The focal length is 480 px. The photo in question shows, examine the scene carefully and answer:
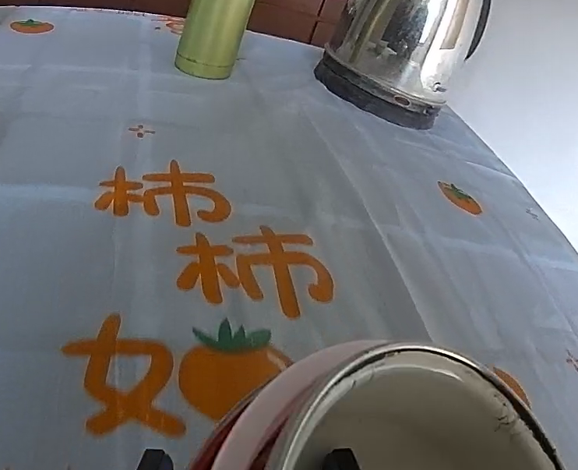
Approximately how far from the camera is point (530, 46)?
6.271 ft

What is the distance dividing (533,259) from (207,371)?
337 mm

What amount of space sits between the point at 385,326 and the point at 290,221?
90 millimetres

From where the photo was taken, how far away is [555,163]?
175.8 centimetres

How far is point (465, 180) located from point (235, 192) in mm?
280

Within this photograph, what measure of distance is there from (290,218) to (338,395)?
0.215 m

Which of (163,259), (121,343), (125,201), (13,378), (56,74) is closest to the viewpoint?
(13,378)

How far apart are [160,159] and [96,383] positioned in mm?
179

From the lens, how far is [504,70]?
6.789 feet

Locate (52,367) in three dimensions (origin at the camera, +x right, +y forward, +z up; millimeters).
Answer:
(-96, 172, -51)

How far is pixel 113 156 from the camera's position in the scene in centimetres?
30.0

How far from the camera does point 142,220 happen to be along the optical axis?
0.850ft

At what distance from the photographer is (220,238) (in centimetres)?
26.9

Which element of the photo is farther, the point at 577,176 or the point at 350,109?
the point at 577,176

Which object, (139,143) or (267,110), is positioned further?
(267,110)

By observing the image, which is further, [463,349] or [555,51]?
[555,51]

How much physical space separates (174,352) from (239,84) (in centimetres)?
33.8

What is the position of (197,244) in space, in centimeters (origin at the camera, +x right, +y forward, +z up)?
(-5.0, 25.9, -0.5)

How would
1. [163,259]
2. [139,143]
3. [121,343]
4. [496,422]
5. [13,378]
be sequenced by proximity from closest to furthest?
[496,422] → [13,378] → [121,343] → [163,259] → [139,143]

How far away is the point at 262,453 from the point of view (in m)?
0.080

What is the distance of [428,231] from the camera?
0.362 metres

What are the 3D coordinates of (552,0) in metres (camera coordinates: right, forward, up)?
(1.197, 1.763, 1.134)

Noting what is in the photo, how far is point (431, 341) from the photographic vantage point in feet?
0.861
